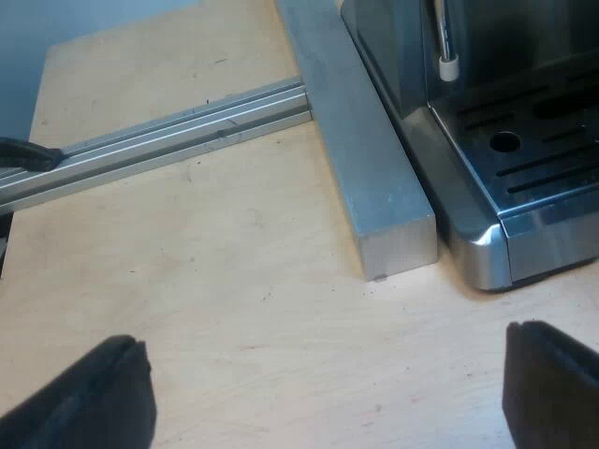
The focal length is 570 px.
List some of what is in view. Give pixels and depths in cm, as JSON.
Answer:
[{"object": "wooden table", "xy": [234, 309], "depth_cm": 39.4}, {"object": "grey metal bar", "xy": [374, 178], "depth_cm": 38.0}, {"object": "espresso machine", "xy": [524, 187], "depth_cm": 34.2}]

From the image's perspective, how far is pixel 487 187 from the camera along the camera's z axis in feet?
1.136

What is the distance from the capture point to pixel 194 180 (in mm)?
488

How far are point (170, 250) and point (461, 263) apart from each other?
0.221 m

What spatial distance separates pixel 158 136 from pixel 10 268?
16.2 cm

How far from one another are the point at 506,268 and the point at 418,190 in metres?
0.073

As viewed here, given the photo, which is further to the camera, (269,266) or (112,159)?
(112,159)

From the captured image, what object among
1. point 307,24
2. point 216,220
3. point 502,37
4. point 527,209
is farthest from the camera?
point 307,24

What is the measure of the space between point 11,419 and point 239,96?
450 mm

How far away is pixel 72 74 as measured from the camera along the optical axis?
634 mm

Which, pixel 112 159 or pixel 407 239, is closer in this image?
pixel 407 239

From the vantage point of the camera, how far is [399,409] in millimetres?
329

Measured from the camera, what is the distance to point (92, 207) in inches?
19.36

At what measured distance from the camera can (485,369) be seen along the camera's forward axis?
0.336 m

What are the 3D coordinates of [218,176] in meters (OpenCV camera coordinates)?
(-0.076, -0.053, 0.484)

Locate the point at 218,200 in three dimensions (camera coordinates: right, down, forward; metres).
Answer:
(-0.073, -0.031, 0.466)

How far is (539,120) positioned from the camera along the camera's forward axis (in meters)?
0.372

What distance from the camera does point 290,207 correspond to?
445 mm
